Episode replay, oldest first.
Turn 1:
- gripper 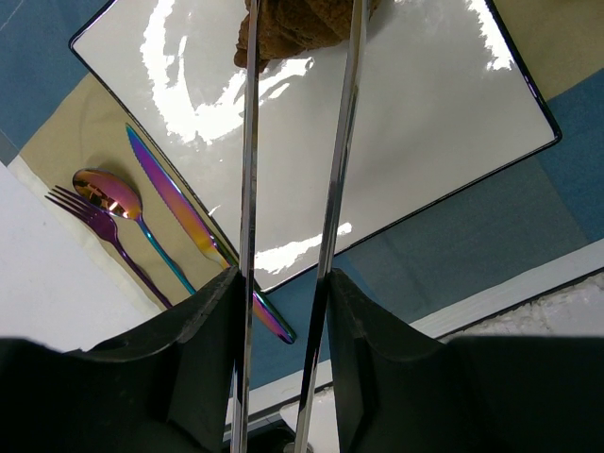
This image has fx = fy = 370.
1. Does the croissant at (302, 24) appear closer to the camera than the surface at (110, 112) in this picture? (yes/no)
Yes
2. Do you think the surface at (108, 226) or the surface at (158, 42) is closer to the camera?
The surface at (158, 42)
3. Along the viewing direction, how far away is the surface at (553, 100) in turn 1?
20.8 cm
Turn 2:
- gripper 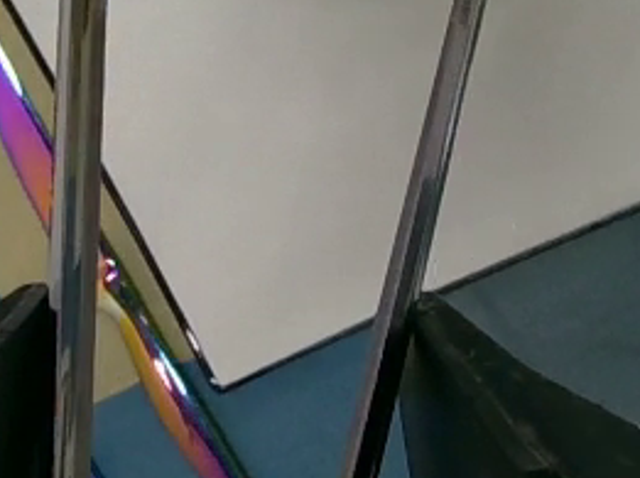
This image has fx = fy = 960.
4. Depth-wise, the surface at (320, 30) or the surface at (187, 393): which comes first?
The surface at (320, 30)
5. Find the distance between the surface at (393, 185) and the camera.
32.3 cm
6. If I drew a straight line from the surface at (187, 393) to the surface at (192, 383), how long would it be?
0.4 cm
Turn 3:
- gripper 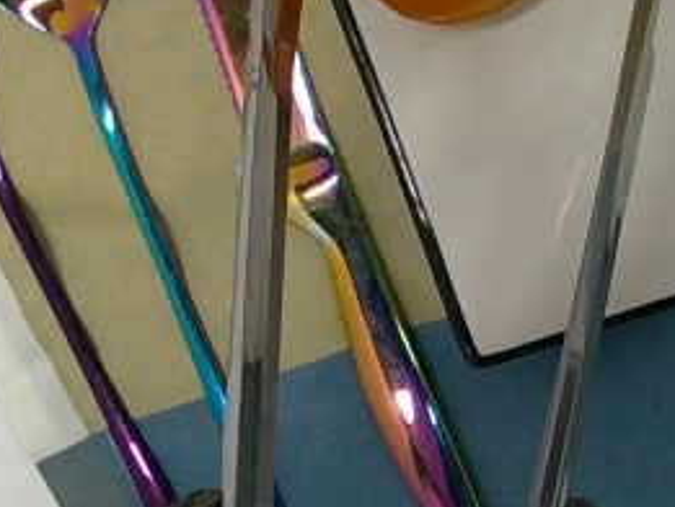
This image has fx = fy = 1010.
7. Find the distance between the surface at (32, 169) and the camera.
26.9 cm
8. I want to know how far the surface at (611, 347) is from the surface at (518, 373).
2.4 cm
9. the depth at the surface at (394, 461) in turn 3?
26.3 cm
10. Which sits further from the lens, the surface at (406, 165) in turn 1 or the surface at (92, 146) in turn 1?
The surface at (92, 146) in turn 1
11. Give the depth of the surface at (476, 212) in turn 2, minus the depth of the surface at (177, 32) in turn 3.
7.2 cm
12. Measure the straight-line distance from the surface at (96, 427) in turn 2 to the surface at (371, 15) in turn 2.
19.0 cm
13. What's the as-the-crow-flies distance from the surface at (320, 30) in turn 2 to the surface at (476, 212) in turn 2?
8.0 cm
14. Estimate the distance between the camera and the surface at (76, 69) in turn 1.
26.0 cm
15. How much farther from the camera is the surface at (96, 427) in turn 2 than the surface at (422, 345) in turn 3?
12.0 cm
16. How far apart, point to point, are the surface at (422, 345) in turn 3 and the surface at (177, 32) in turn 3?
9.5 cm
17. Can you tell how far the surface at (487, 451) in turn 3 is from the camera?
25.6 cm
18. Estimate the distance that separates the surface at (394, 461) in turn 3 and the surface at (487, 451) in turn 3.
2.5 cm
